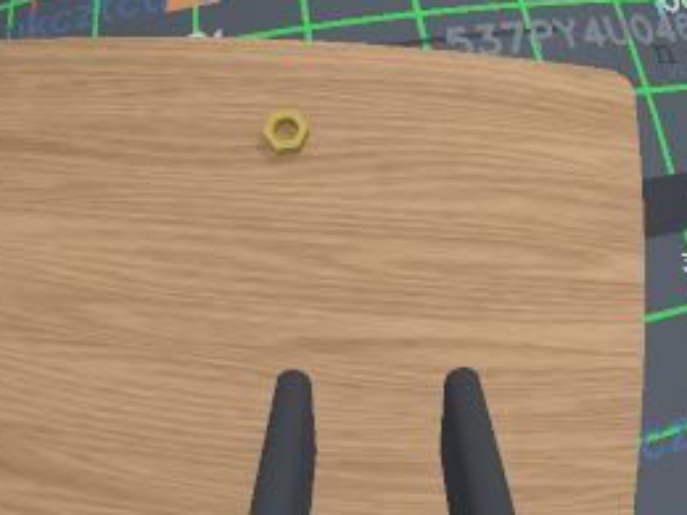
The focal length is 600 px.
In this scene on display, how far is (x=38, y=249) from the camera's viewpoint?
279 mm

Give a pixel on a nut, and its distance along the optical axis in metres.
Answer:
[284, 120], 0.280 metres

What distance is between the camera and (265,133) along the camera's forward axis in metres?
0.276

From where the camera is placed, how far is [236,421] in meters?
0.265

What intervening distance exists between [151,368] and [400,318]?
119 millimetres

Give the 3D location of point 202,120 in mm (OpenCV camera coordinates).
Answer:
(-71, -68, 288)

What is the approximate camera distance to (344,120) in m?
0.287

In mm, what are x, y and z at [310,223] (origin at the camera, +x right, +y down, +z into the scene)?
(-16, -16, 279)

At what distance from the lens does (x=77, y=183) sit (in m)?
0.284

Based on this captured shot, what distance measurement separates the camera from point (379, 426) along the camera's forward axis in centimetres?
26.4

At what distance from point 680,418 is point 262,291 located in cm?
21.8

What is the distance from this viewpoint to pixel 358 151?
284 millimetres

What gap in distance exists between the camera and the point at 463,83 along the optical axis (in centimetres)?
28.9
